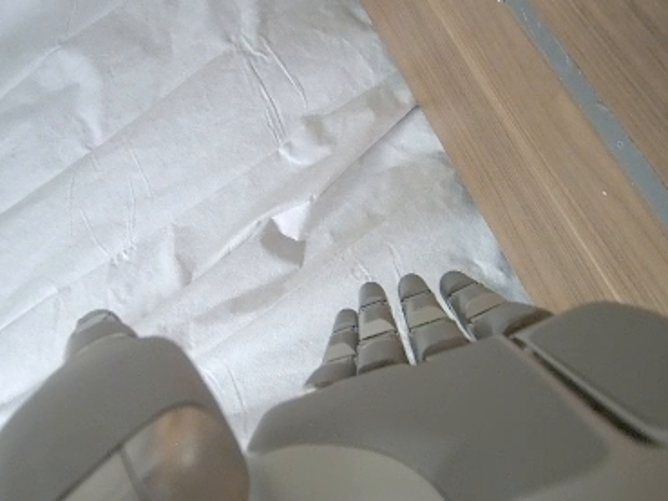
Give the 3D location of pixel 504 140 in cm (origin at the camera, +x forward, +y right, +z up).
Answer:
(41.0, 15.2, 9.2)

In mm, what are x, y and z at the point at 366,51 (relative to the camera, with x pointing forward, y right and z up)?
(636, 42, 273)

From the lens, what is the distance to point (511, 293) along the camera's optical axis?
0.564 meters

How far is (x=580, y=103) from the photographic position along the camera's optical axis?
0.294 m

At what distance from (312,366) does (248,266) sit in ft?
0.519

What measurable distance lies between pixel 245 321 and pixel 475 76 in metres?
0.378

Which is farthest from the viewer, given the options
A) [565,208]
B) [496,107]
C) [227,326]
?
[227,326]

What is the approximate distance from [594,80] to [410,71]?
32.2 centimetres

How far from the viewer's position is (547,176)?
36.8 centimetres

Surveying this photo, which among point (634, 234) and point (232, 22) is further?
point (232, 22)

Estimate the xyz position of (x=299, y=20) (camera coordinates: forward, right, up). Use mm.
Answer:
(655, -61, 333)

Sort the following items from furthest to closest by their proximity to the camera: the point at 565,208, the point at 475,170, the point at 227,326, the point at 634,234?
the point at 227,326 > the point at 475,170 > the point at 565,208 > the point at 634,234

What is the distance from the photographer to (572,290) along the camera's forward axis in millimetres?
412

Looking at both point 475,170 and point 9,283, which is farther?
point 9,283

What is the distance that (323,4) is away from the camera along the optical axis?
2.174 feet

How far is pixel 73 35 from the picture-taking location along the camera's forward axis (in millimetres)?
715

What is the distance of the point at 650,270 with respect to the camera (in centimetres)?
29.9

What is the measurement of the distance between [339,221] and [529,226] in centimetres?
24.0

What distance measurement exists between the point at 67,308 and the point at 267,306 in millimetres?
351

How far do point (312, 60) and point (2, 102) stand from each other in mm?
624

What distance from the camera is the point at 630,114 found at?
0.259m

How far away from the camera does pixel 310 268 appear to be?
0.576 m
